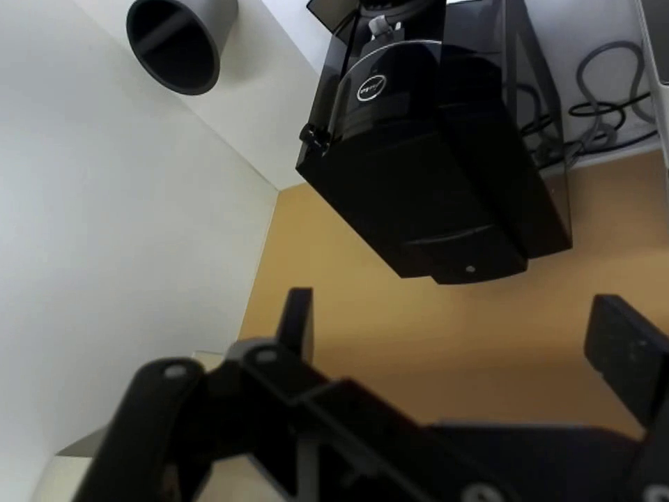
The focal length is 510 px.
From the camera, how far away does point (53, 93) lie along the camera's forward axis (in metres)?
1.00

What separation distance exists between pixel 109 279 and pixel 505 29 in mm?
835

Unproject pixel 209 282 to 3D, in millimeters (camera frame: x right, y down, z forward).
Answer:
(-297, 74, 1234)

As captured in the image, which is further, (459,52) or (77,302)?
(77,302)

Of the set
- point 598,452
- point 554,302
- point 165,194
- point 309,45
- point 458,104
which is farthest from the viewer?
point 165,194

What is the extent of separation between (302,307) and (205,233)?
3.774 ft

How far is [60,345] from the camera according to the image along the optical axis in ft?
3.04

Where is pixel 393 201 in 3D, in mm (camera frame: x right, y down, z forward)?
(81, -67, 696)

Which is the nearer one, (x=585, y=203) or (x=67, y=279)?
(x=585, y=203)

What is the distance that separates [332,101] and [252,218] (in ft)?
2.46

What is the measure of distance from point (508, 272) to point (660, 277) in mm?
217

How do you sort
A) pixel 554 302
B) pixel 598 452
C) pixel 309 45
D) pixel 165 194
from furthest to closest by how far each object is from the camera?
pixel 165 194 → pixel 309 45 → pixel 554 302 → pixel 598 452

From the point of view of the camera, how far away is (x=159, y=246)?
3.727ft

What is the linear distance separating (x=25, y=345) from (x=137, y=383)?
0.92 meters

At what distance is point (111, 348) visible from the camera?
3.297ft

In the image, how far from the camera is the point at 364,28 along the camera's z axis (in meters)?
0.71

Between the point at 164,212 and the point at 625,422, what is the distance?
96.8 cm

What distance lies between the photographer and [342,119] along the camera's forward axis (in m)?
0.63

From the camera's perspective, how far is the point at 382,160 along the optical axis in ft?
2.05

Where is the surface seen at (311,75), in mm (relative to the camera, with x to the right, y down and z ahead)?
(-51, -389, 1139)

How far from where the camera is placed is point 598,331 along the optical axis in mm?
153

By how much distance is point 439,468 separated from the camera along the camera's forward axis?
0.243ft

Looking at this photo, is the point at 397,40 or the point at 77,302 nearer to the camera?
the point at 397,40
